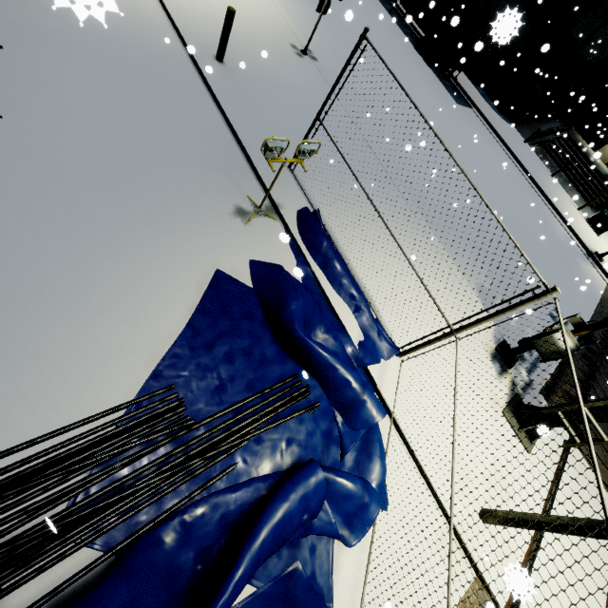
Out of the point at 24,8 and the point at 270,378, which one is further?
the point at 24,8

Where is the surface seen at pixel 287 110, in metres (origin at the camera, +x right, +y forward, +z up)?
(-0.48, 8.70, 5.53)

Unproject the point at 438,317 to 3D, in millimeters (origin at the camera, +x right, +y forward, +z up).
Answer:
(3470, 7848, -356)

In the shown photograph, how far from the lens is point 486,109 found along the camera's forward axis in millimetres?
21594

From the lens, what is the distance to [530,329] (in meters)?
10.7

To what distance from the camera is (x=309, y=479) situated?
4.17 metres

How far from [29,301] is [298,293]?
12.4 ft

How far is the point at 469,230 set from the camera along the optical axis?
1183 cm

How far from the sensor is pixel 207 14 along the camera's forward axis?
8.90 m

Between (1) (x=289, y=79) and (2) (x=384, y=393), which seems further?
(1) (x=289, y=79)

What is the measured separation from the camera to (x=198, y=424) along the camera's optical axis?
412 centimetres

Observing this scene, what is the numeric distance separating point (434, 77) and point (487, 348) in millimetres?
19618

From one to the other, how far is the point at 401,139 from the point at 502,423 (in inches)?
432

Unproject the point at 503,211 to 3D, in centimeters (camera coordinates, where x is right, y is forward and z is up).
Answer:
(969, 1473, 449)

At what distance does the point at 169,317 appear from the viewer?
15.4 feet

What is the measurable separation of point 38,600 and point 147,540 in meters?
0.94

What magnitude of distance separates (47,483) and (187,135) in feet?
21.3

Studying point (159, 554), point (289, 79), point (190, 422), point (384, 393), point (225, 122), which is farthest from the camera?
point (289, 79)

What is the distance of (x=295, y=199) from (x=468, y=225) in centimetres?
828

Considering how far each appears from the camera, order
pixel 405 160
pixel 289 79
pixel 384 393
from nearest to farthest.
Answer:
pixel 384 393
pixel 289 79
pixel 405 160

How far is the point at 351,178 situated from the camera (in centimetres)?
877

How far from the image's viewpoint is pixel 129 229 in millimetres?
5020

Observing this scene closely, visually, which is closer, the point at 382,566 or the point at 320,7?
the point at 382,566
